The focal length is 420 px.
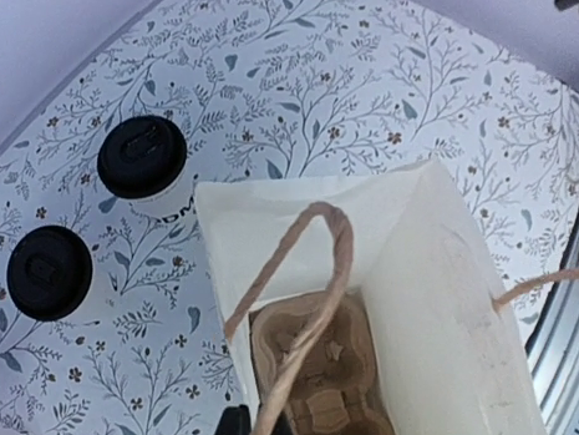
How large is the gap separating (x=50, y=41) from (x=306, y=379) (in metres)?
0.569

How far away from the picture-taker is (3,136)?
0.528m

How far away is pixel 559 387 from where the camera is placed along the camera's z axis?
1.256 ft

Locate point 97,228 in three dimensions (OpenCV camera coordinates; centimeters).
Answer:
(-22.7, 1.4, 46.9)

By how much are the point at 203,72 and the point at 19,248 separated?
34.6cm

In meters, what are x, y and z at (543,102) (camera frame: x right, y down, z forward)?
(0.372, -0.162, 0.529)

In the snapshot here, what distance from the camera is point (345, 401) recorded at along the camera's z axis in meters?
0.346

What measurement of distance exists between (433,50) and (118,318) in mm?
549

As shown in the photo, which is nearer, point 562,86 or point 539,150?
point 539,150

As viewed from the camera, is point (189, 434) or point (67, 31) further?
point (67, 31)

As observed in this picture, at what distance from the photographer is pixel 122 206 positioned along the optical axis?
48.0 centimetres

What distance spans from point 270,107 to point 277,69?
6.7 cm

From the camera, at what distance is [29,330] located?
419 mm

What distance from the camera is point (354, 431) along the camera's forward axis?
33.5 centimetres

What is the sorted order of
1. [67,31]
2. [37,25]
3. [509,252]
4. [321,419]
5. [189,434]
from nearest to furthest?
[321,419] < [189,434] < [509,252] < [37,25] < [67,31]

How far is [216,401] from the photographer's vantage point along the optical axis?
0.393 m

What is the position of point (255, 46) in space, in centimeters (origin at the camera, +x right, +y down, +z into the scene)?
(-4.5, -24.4, 57.2)

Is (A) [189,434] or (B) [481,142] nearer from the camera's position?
(A) [189,434]

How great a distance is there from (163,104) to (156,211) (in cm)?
19.1

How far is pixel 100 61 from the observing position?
0.576 metres

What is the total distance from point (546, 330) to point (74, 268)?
1.595 ft

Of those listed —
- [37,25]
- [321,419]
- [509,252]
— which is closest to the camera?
[321,419]

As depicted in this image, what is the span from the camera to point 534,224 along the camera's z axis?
45.8 cm
